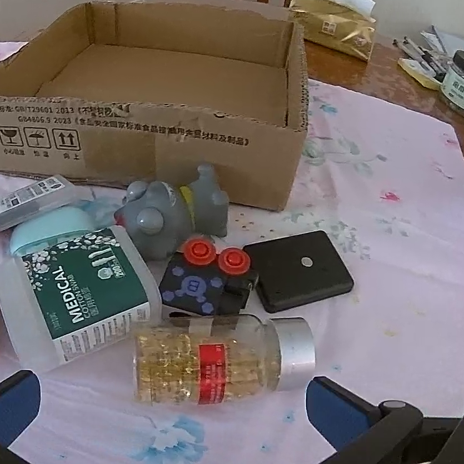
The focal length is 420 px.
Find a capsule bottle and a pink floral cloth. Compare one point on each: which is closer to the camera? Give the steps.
Capsule bottle: pixel (221, 358), depth ~ 19.3 cm
Pink floral cloth: pixel (382, 233), depth ~ 29.9 cm
Depths: 19.3 < 29.9
Closer to the camera: capsule bottle
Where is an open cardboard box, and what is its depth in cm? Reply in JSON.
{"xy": [144, 144], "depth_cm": 27.2}
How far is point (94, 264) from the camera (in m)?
0.22
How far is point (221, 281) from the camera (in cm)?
23.6
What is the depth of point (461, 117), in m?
0.44
